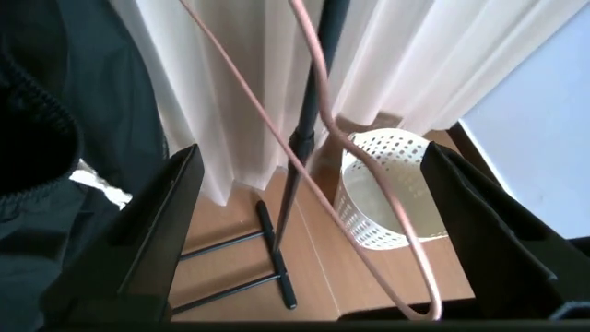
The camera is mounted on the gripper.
Q1. what is distance of point (370, 209) to the camera
No need to be exact.
A1. ~1.22 meters.

Q2. Does point (524, 151) or point (76, 91) sit farther from the camera?
A2. Point (524, 151).

Q3. Distance from camera to point (448, 88) minus distance to point (144, 131): what is it? No need to be exact.
A3. ~0.62 meters.

Q4. Is point (516, 175) out past 0.81 meters from the camera?
A4. Yes.

Q5. 1.8 meters — is point (250, 221) closer than that to the camera?
A5. Yes.

